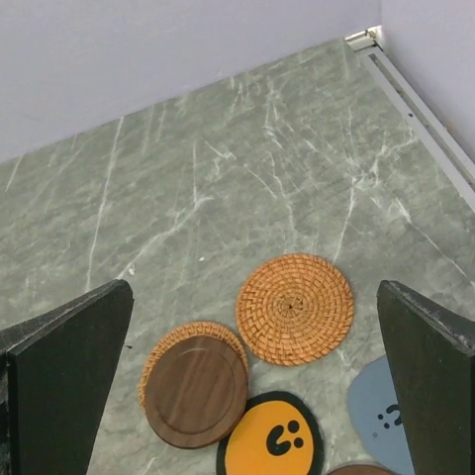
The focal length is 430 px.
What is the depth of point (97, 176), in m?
0.540
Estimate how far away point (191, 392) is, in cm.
35.5
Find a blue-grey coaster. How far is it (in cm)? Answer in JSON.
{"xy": [371, 398], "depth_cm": 33.7}
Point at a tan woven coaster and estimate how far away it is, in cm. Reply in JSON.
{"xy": [295, 294], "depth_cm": 39.4}
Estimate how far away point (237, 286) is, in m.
0.416
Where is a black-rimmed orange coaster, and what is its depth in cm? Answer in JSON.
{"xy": [272, 444], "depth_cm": 33.3}
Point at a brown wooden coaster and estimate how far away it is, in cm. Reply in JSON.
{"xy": [196, 386], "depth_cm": 35.7}
